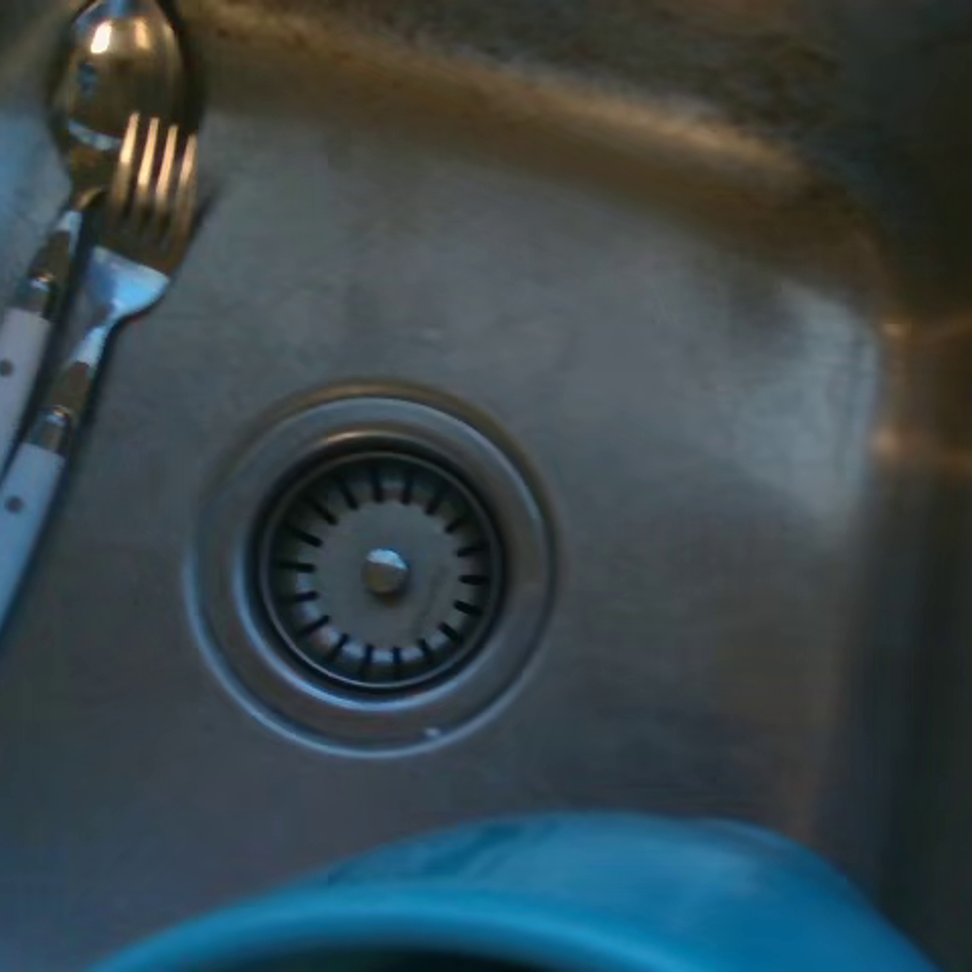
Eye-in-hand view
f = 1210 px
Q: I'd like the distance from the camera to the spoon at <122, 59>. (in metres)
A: It's 0.407 m away.
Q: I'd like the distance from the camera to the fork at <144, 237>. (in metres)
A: It's 0.412 m away.
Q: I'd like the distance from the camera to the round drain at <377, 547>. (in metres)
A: It's 0.409 m away.
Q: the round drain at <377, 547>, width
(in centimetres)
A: Probably around 8.0 cm.
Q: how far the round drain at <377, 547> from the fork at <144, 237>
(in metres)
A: I get 0.131 m.
